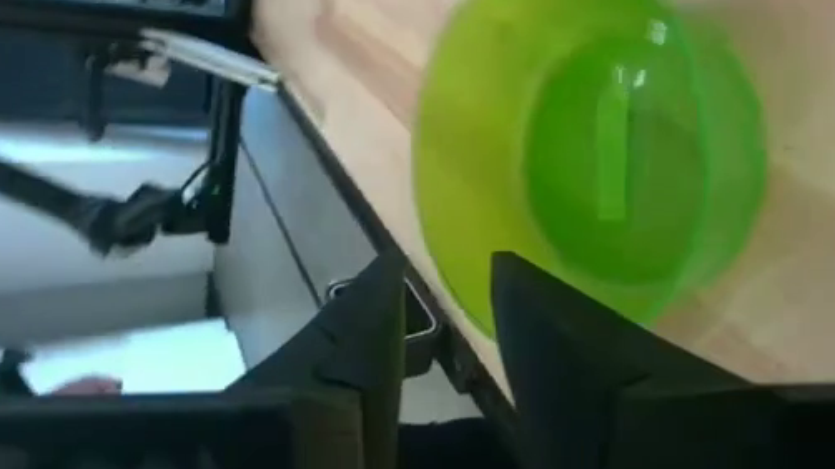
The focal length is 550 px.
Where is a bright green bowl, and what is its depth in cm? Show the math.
Pixel: (589, 148)
Endpoints: (414, 148), (761, 122)
Apparent size = sqrt((761 - 414)^2 + (148 - 122)^2) = 348 px
Actual size ≈ 11.3 cm
Depth = focal length * actual size / apparent size = 550 * 11.3 / 348 = 17.9 cm
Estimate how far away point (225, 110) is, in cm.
63.9
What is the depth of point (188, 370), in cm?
386.0
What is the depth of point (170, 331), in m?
4.075
